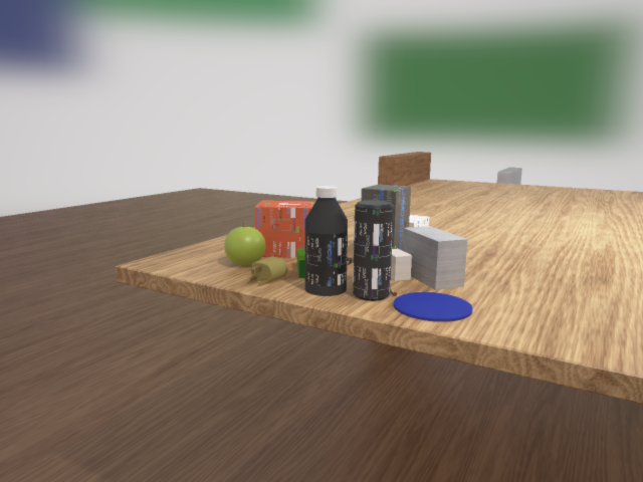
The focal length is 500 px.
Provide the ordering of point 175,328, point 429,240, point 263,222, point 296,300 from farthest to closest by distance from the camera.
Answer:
point 175,328 → point 263,222 → point 429,240 → point 296,300

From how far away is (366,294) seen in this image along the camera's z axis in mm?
690

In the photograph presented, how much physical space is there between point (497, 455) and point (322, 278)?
949mm

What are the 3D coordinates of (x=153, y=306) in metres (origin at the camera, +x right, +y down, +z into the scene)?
(-0.809, 0.316, 2.414)

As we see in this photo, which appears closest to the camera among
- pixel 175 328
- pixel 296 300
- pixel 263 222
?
pixel 296 300

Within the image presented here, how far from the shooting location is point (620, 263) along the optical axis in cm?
89.9

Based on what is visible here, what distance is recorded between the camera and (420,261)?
779 millimetres

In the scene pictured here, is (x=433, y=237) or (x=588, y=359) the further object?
(x=433, y=237)

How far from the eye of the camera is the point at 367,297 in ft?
2.267

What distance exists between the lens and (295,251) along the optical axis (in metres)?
0.915

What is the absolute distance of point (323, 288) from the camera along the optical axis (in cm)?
71.0

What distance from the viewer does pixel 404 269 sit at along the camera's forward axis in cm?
78.4

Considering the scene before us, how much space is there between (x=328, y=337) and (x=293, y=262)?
1.249 metres

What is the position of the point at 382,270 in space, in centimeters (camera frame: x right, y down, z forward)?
(8.3, 4.0, 68.4)

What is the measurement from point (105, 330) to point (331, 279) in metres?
1.727

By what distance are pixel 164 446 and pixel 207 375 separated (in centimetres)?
40.3

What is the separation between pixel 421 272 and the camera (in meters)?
0.778

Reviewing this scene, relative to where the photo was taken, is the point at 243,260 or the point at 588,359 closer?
the point at 588,359

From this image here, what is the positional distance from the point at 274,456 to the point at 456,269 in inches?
33.53

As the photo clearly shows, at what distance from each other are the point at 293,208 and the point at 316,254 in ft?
0.704

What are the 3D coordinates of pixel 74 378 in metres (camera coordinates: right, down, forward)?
(-0.850, 0.473, 1.732)

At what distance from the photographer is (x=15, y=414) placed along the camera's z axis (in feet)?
4.966
